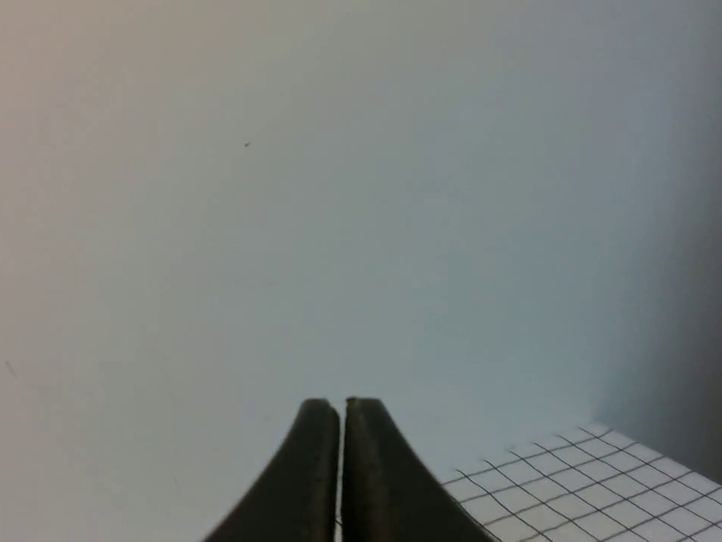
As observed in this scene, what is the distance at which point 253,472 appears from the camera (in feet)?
2.145

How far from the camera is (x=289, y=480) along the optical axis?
0.283 feet

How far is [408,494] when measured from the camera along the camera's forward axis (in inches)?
3.28

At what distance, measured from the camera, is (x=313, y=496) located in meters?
0.082

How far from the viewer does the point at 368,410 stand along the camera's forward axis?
0.374 feet

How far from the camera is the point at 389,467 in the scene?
90 mm

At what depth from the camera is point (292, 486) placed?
3.32 inches

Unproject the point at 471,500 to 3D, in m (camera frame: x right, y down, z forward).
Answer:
(0.133, 0.276, 0.823)

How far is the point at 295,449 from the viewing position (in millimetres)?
96

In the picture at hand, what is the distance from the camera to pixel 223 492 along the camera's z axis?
644 mm
